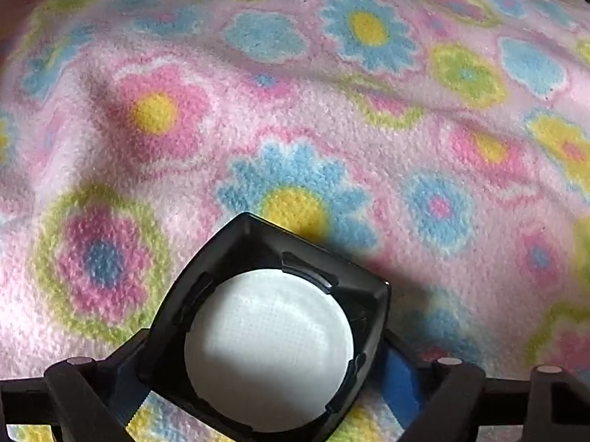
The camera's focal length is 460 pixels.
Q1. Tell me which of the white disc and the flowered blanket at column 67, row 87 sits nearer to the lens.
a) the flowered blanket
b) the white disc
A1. b

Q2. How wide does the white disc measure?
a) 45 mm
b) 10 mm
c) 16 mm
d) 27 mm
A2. a

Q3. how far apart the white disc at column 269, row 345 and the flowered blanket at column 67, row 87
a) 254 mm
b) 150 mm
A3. b

